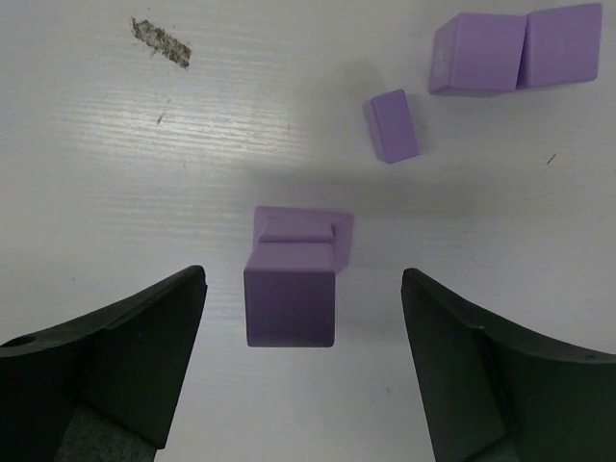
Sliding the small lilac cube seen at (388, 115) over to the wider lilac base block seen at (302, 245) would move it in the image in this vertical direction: down.
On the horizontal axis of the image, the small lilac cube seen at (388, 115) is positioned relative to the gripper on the right.
